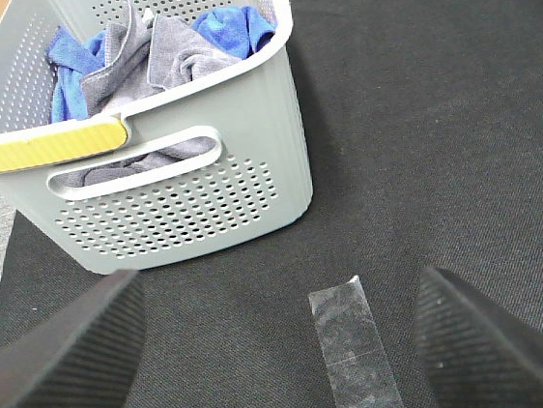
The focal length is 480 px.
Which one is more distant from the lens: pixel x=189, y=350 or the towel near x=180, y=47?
towel near x=180, y=47
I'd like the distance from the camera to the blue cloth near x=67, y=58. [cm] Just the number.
50.7
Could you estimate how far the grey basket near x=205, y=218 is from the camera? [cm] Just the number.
39.1
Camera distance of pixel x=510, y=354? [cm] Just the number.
8.1
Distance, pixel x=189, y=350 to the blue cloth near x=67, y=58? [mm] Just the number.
332
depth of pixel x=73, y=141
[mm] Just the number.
295
